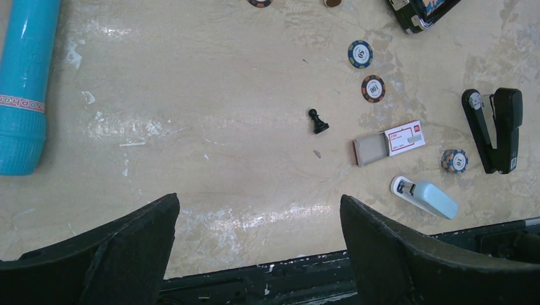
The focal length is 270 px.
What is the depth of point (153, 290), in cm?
11.4
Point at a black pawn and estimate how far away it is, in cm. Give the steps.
Pixel: (321, 126)
Edges: (312, 109), (322, 130)
Size in pixels = √((322 - 312)² + (130 - 109)²) = 23 px
True size ≈ 3.1 cm
Distance = focal length · true size / size in pixels = 270 · 3.1 / 23 = 36.4 cm
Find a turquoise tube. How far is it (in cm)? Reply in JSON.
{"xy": [27, 54], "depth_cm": 24.5}
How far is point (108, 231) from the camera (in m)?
0.090
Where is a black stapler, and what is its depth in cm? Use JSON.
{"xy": [501, 104], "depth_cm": 40.5}
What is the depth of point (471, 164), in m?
0.465
